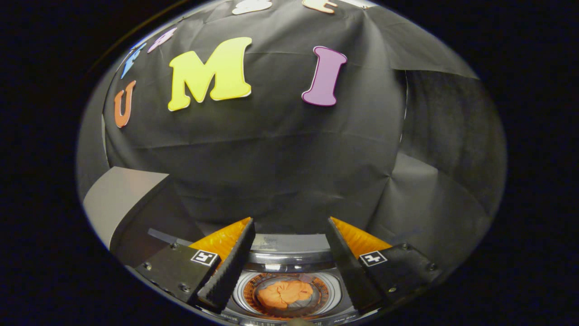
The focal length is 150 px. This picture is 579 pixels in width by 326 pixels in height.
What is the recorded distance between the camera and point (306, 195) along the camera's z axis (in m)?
0.755

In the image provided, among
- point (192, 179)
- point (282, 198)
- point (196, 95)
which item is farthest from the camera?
point (282, 198)

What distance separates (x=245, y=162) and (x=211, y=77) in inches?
16.58

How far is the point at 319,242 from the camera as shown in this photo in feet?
0.976

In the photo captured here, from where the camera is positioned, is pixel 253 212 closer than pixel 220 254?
No

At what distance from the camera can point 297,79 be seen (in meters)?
0.440

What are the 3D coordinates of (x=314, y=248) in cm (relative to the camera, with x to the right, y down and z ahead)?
(4.7, 21.5, 27.7)

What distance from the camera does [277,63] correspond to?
1.263ft

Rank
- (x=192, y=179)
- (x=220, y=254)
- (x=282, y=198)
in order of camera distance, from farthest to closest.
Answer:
(x=282, y=198), (x=192, y=179), (x=220, y=254)

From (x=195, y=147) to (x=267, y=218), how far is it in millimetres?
596

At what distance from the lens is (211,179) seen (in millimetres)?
594

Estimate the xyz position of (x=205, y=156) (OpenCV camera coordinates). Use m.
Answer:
(-0.371, -0.040, 0.529)

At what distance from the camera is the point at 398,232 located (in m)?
0.446

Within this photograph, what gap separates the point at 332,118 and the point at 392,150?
0.289m

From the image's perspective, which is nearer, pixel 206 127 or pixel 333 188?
pixel 206 127

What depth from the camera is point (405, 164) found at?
1.463 feet

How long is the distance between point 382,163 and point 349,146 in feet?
0.558

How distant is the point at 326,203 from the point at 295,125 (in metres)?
0.497

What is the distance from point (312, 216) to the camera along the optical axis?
2.633ft

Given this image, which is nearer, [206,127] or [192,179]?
[206,127]

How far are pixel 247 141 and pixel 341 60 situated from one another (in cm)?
54.2

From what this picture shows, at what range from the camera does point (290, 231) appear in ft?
2.878

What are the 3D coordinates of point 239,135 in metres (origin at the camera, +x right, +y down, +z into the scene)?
(-0.207, -0.129, 0.516)
